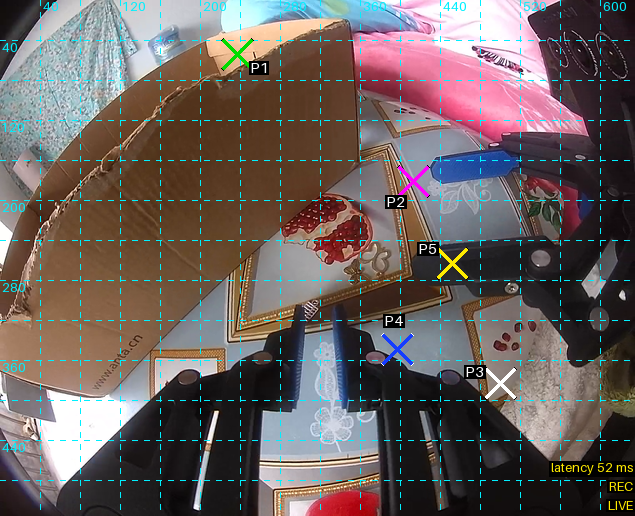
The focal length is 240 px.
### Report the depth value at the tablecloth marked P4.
0.118 m

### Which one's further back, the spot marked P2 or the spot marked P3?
the spot marked P2

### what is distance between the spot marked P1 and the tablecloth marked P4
0.281 m

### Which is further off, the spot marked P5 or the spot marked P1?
the spot marked P1

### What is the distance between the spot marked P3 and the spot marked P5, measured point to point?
0.090 m

